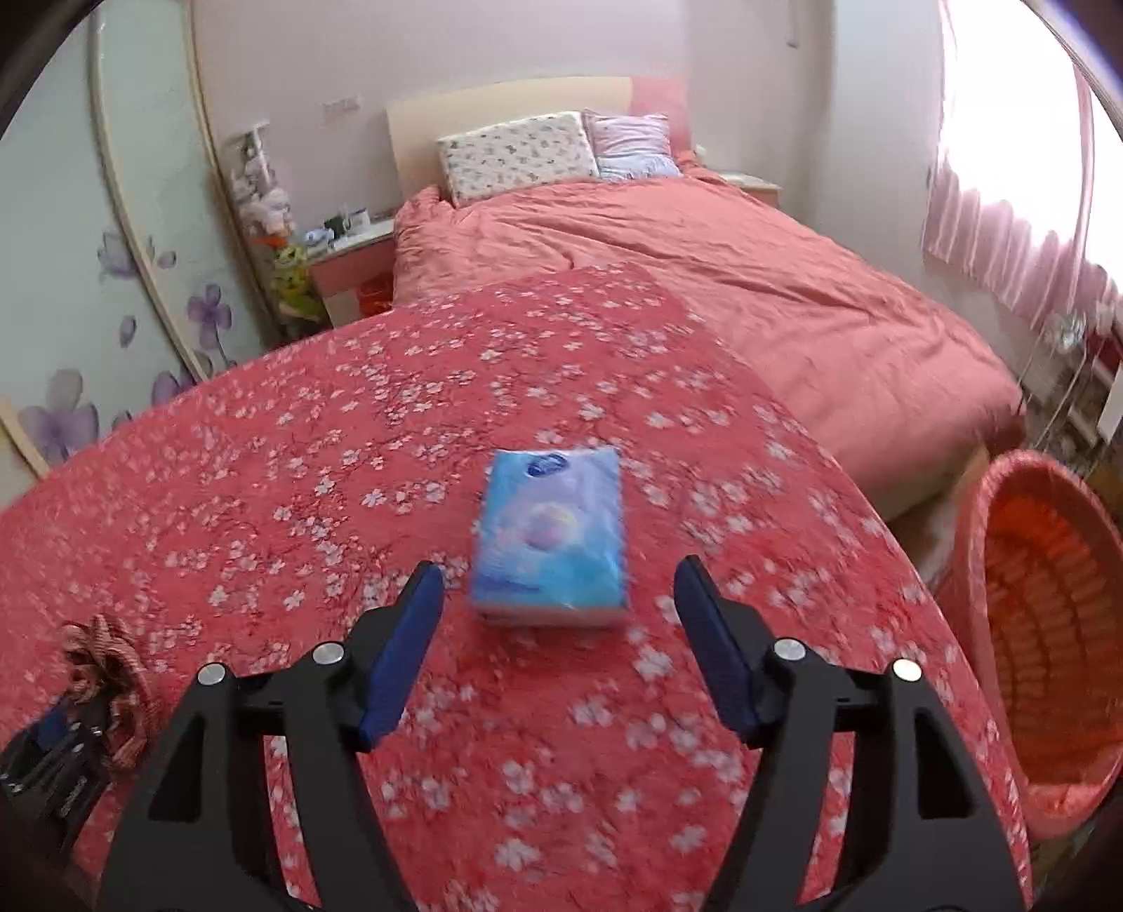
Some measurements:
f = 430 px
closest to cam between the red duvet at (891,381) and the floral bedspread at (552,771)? The floral bedspread.
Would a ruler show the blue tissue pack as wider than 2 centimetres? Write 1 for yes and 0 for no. 1
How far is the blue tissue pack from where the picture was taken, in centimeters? Roughly 14.5 centimetres.
